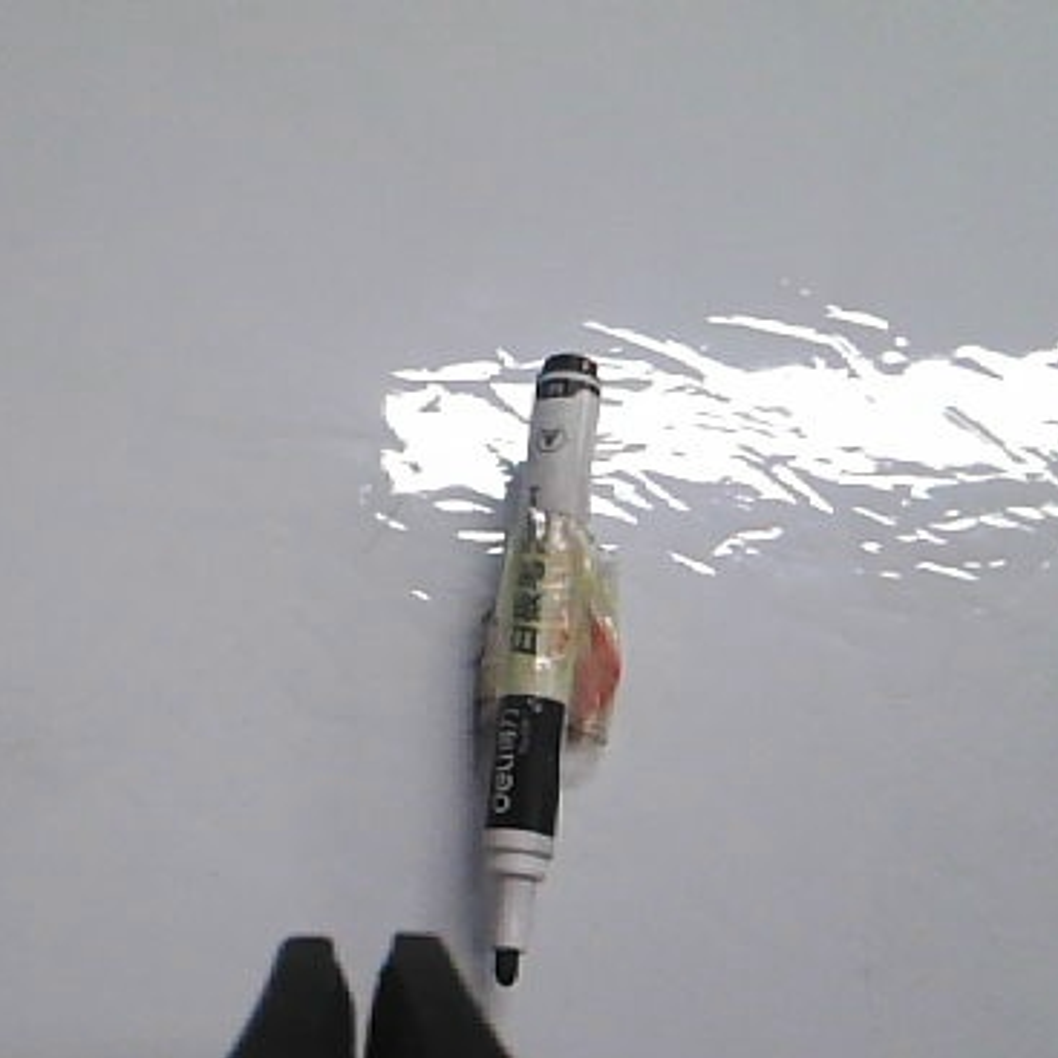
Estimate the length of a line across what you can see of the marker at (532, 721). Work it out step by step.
Real size ≈ 13.7 cm
Opposite edges: (510, 982), (563, 355)
Size in pixels = √((563 − 510)² + (982 − 355)²) = 629 px
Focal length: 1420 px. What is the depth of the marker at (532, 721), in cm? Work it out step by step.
Depth = focal length × real size ÷ size in pixels = 1420 × 13.7 ÷ 629 = 30.9 cm
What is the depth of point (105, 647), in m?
0.320
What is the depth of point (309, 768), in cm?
31.3
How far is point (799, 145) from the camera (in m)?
0.374
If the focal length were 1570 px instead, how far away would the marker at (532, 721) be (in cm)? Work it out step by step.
Depth = focal length × real size ÷ size in pixels = 1570 × 13.7 ÷ 629 = 34.2 cm
